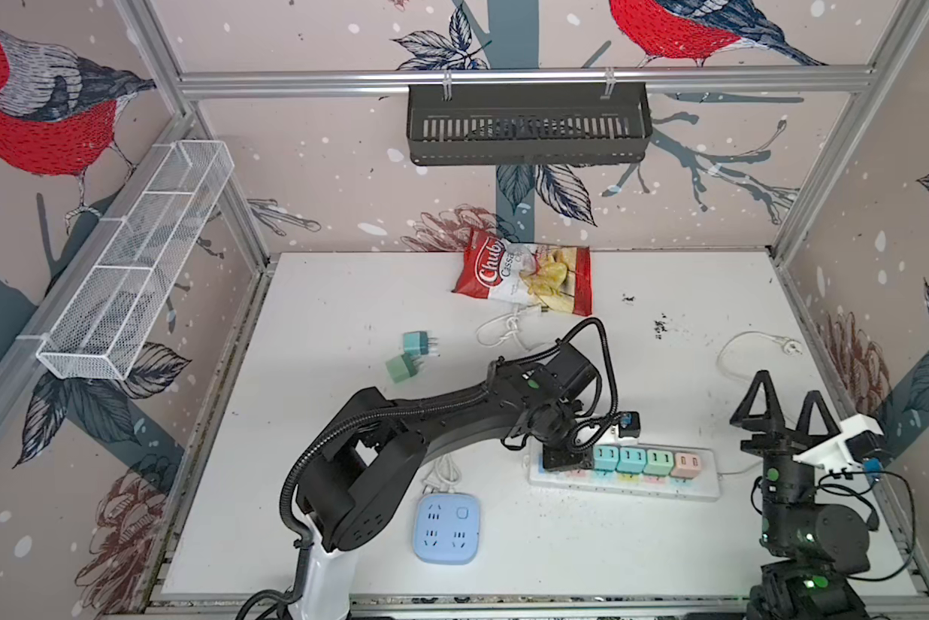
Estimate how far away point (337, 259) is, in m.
1.242
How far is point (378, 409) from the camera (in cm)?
52.1
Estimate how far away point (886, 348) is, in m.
0.944
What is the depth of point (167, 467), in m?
0.942
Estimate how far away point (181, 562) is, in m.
0.836
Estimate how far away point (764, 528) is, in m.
0.661
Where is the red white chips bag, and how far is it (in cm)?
(560, 279), 115.3 cm
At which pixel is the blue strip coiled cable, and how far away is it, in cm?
(434, 481), 88.8 cm
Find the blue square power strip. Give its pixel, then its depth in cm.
(446, 530), 82.6 cm
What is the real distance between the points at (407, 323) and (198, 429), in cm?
43.4
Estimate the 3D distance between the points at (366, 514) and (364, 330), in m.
0.650
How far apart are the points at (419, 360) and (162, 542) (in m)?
0.513
